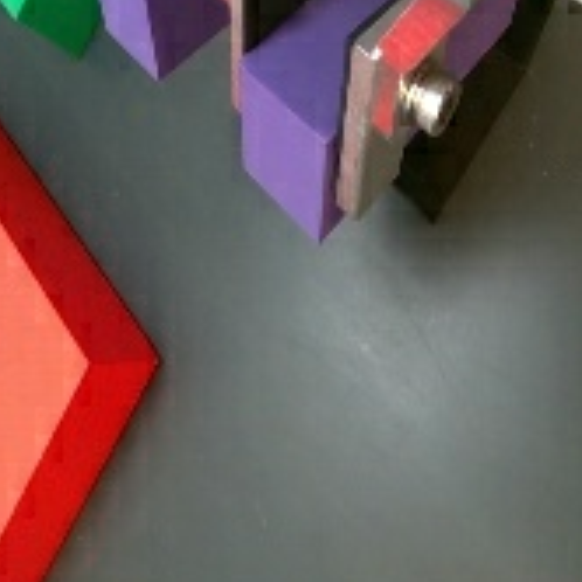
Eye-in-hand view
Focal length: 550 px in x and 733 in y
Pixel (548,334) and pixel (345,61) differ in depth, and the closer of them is pixel (345,61).
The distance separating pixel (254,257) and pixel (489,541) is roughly 13.2 centimeters.
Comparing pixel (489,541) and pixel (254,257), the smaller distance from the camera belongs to pixel (489,541).
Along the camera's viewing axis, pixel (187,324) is 27.2 centimeters out.
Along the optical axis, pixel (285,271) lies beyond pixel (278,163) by 10.1 centimeters.
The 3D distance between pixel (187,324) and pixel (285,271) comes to 5.6 centimeters.
